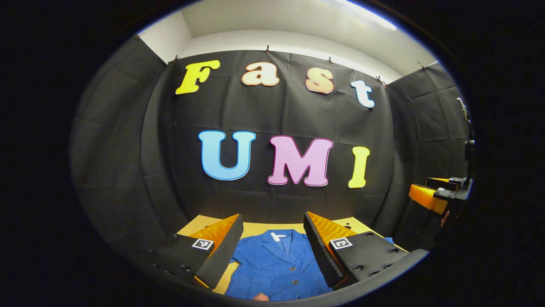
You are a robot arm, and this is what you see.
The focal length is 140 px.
Measured in 3D, the distance from the spot at x=222, y=192 to the spot at x=184, y=166 is 31.4cm.
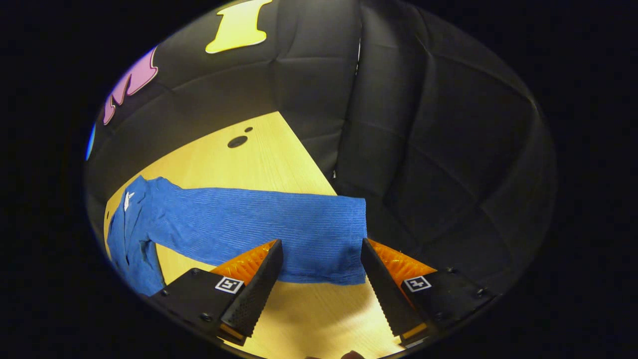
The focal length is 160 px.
Measured in 3D, the distance from the spot at x=415, y=88 to the yellow wooden table near x=269, y=154 is 44.9cm.
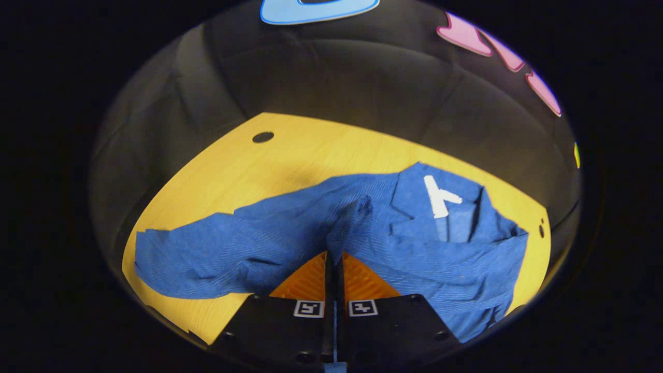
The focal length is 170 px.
Measured in 3D, the distance from the spot at x=203, y=139 to the table near x=311, y=151 is 39.6cm.
